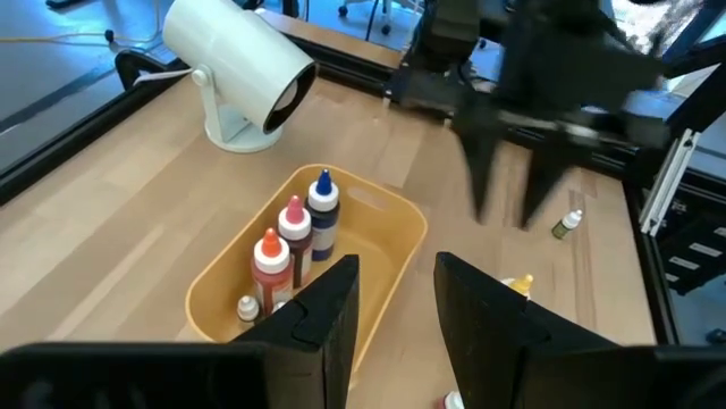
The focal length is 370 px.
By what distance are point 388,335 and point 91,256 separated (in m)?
0.30

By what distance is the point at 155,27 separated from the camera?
2250 mm

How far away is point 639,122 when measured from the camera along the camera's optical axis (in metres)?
0.25

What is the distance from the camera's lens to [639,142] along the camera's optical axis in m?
0.25

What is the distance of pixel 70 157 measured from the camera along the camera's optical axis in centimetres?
43.5

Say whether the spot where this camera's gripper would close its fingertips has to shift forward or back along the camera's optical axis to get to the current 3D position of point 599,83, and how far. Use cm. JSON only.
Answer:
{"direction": "forward", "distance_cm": 9.4}

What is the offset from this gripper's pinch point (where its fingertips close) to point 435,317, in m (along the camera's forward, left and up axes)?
(0.272, -0.061, -0.095)

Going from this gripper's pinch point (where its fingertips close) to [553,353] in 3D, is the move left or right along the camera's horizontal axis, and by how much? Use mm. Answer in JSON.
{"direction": "right", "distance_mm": 17}

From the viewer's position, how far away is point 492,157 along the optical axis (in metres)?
0.27

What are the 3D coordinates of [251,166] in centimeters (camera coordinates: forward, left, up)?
(47.7, 14.9, 5.4)

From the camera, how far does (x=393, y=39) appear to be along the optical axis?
2.57 metres

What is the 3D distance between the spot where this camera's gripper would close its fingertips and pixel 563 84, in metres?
0.17

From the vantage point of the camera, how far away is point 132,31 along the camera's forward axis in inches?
85.84

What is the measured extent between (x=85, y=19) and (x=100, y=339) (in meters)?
2.65

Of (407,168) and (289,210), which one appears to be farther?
(407,168)

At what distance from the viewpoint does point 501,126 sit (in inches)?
10.05

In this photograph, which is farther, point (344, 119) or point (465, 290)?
point (344, 119)

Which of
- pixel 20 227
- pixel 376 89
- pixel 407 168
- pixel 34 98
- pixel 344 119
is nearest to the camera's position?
pixel 20 227

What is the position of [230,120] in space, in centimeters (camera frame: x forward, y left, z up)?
(46.9, 17.3, 11.1)

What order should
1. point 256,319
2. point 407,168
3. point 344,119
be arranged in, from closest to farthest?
point 256,319
point 407,168
point 344,119

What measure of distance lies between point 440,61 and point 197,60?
1.094ft

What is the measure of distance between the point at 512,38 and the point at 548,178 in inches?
4.10

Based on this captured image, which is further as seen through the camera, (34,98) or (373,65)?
(34,98)

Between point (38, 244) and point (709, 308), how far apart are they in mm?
2145

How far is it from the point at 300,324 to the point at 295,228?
9.73 inches

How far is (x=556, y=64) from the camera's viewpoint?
0.22m

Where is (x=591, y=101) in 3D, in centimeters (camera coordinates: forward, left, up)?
(20.8, -12.9, 6.1)
